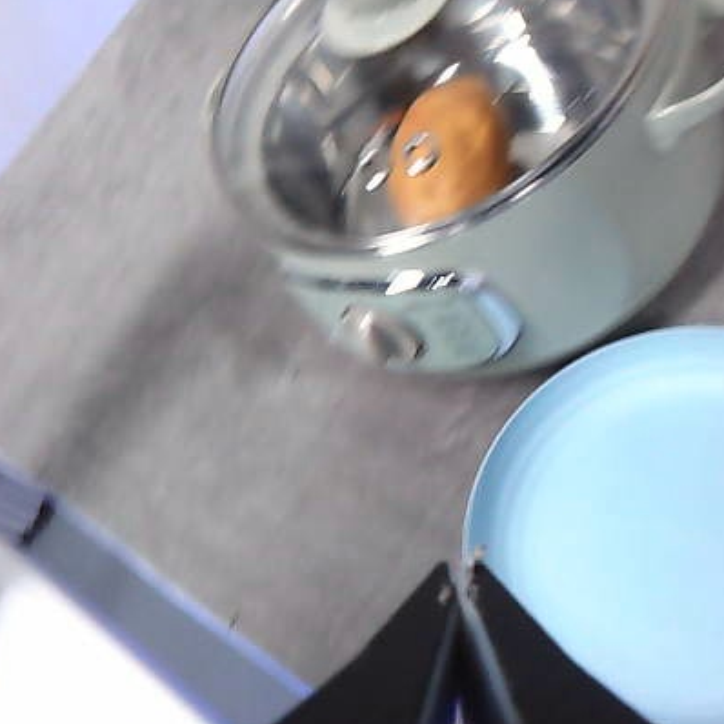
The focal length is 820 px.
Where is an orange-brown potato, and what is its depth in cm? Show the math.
Pixel: (455, 113)
Edge pixels: (392, 171), (505, 125)
Size in the image = √((505 - 392)² + (171 - 125)²) = 122 px
True size ≈ 6.3 cm
Depth = focal length · true size / size in the image = 820 · 6.3 / 122 = 42.3 cm
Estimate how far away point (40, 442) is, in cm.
59.7
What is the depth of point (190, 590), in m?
0.485
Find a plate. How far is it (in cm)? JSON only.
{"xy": [706, 508], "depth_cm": 37.9}
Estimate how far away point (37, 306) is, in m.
0.674
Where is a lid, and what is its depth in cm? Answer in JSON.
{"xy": [382, 117], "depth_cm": 49.4}
